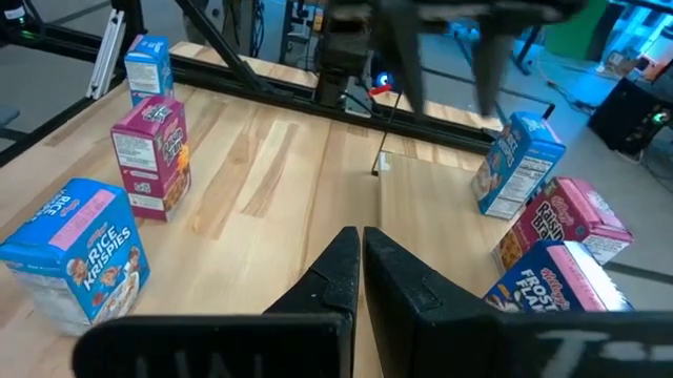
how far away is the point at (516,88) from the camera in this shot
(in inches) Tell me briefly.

The estimated depth of the point at (516,88) from the camera is 138.1 in.

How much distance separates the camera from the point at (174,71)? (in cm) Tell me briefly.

The z-distance from the camera to the point at (174,71) is 63.6 cm.

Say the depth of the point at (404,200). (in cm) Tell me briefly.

The depth of the point at (404,200) is 45.0 cm.

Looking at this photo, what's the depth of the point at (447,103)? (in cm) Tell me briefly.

From where the picture was taken, the point at (447,103) is about 292.1 cm away.

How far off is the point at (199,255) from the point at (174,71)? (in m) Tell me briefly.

The point at (174,71) and the point at (199,255) sit about 0.418 m from each other.

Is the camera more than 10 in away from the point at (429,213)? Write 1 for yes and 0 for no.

1

